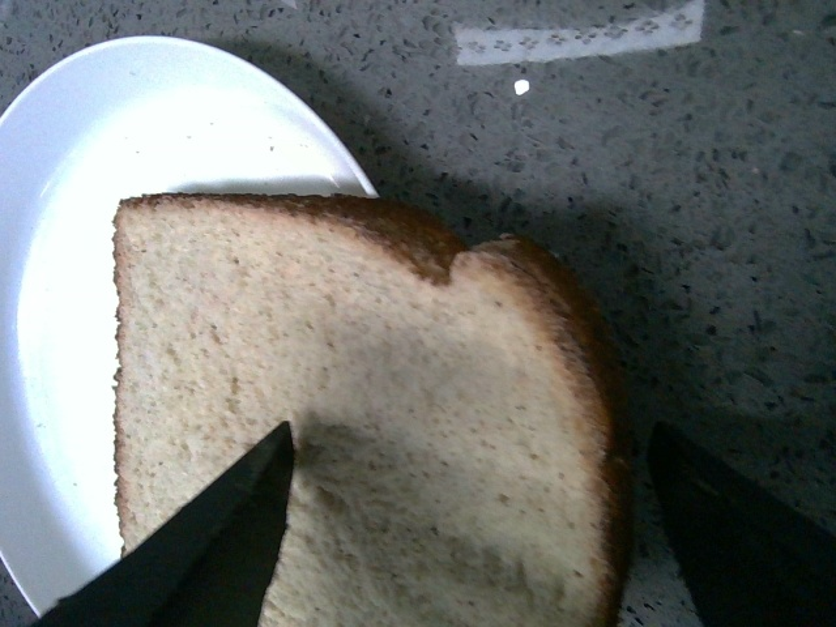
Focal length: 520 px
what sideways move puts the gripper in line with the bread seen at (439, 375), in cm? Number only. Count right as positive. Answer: -0.5
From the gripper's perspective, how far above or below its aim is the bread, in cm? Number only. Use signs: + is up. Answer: +2.0
